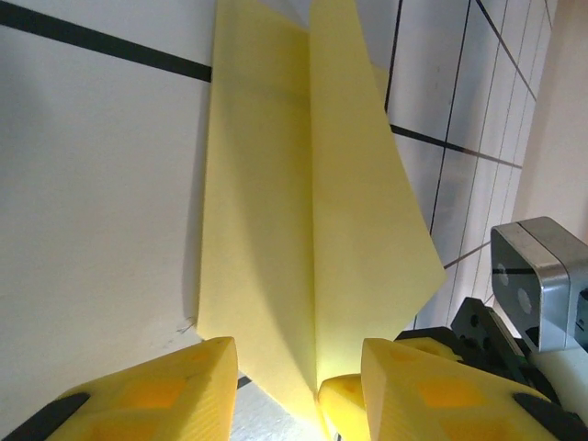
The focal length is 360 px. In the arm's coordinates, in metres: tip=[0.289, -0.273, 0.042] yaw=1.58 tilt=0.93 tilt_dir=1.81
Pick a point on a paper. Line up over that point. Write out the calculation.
Paper: pixel (322, 261)
Where the gripper would land: (214, 314)
Offset right in the picture: about 0.048 m
Offset up in the picture: about 0.005 m
Picture right, in the arm's axes = (cos(yaw), sin(yaw)) = (cos(1.58), sin(1.58)) = (-0.009, 1.000)
Picture up, in the arm's axes = (-sin(yaw), cos(yaw)) = (-1.000, -0.009)
Move = offset right * picture right + offset up * picture up = 0.048 * (-0.009, 1.000) + 0.005 * (-1.000, -0.009) = (-0.005, 0.048) m
Target = tip + move = (0.289, -0.273) + (-0.005, 0.048) = (0.284, -0.225) m
Length of the move = sqrt((-0.005)^2 + 0.048^2) = 0.048 m
Lined up to begin with (within 0.02 m)? 0.048 >= 0.02, so no
